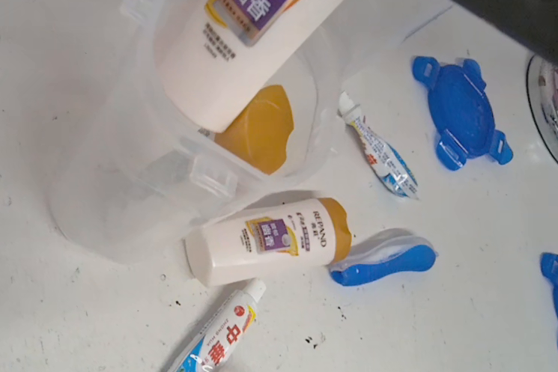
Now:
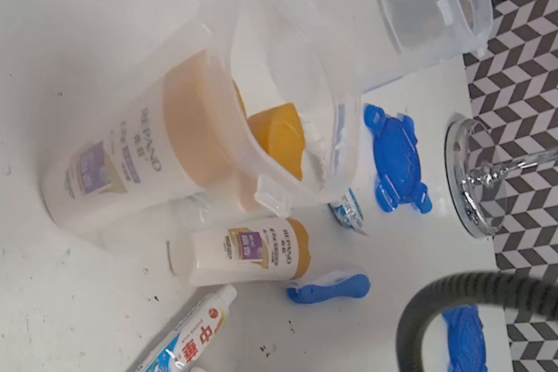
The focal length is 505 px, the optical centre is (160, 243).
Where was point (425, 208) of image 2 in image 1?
[505, 158]
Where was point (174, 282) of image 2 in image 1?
[195, 284]
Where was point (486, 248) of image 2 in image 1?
out of view
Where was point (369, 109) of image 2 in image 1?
[418, 62]
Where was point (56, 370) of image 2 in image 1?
out of view
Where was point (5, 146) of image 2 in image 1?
[3, 178]
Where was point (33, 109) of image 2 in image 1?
[27, 138]
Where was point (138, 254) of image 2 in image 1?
[153, 261]
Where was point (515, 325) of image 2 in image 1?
out of view
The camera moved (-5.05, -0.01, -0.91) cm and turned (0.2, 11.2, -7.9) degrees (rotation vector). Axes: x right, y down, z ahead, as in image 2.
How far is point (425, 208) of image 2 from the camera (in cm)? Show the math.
Match in image 1: (505, 158)
Lens distortion: small
Corrected for the turn = (505, 158) rotated by (-0.2, -11.2, 7.9) degrees = (383, 205)
Shift in x = 383 − 425 = -42 px
Pixels from centre = 383 − 160 = 223 px
Depth = (focal length × move right − pixels from centre × move ahead) / shift = (505 × (-5.05) − 223 × (-0.91)) / (-42) = (-2550.25 − (-202.93)) / (-42) = -2347.32 / (-42) = 55.9 cm
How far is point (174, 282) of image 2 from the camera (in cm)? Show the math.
Match in image 1: (195, 284)
Lens distortion: small
Corrected for the turn = (195, 284) rotated by (-0.2, -11.2, 7.9) degrees = (90, 284)
Shift in x = 90 − 174 = -84 px
Pixels from centre = 90 − 160 = -70 px
Depth = (focal length × move right − pixels from centre × move ahead) / shift = (505 × (-5.05) − (-70) × (-0.91)) / (-84) = (-2550.25 − 63.7) / (-84) = -2613.95 / (-84) = 31.1 cm
